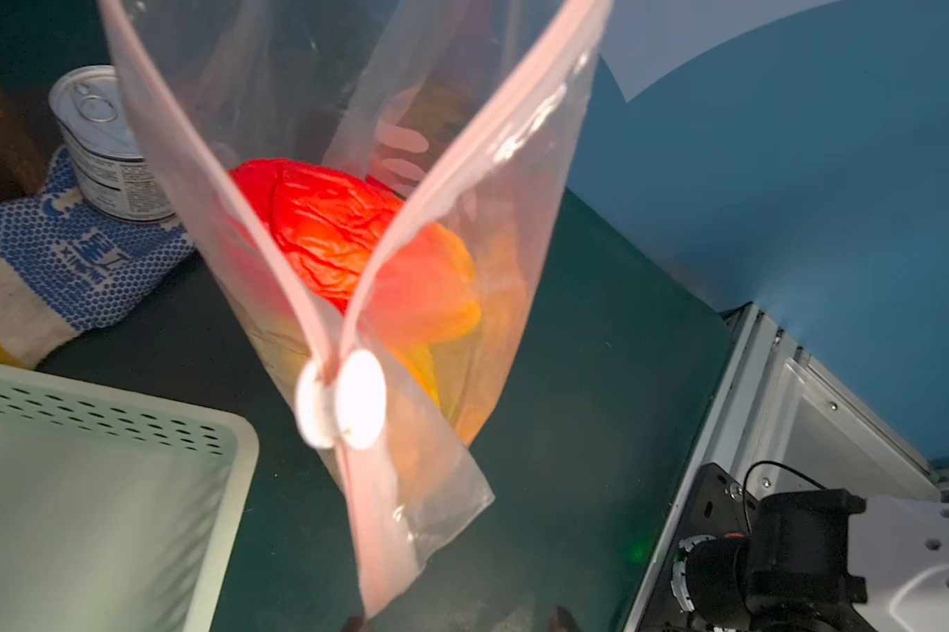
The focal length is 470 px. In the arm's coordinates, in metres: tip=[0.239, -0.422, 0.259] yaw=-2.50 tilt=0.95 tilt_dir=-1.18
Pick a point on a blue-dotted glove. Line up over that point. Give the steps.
Blue-dotted glove: at (69, 268)
Spot straight below the gripper: (337, 600)
Offset right in the image ~ -0.195 m
Offset up in the image ~ 0.188 m
Image right, in the arm's axes = (cos(yaw), sin(yaw)) = (cos(-2.50), sin(-2.50)) = (-0.801, -0.598)
Image up, in the arm's axes = (-sin(yaw), cos(yaw)) = (0.598, -0.801)
Move = offset right * image right + offset up * image up = -0.195 * (-0.801, -0.598) + 0.188 * (0.598, -0.801) = (0.269, -0.034) m
New position = tip + move = (0.239, -0.422) + (0.269, -0.034) = (0.508, -0.456) m
Length of the move = sqrt(0.269**2 + (-0.034)**2) = 0.271 m
Lined up already (within 0.02 m)? 0.271 >= 0.02, so no
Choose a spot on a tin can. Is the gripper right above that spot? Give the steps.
Tin can: at (115, 181)
Spot straight below the gripper: (337, 600)
Offset right in the image ~ -0.166 m
Offset up in the image ~ 0.226 m
Image right, in the arm's axes = (cos(yaw), sin(yaw)) = (cos(-2.50), sin(-2.50)) = (-0.801, -0.598)
Image up, in the arm's axes = (-sin(yaw), cos(yaw)) = (0.598, -0.801)
Move = offset right * image right + offset up * image up = -0.166 * (-0.801, -0.598) + 0.226 * (0.598, -0.801) = (0.268, -0.082) m
New position = tip + move = (0.239, -0.422) + (0.268, -0.082) = (0.507, -0.504) m
Length of the move = sqrt(0.268**2 + (-0.082)**2) = 0.280 m
Lined up (within 0.02 m)? 0.280 >= 0.02, so no
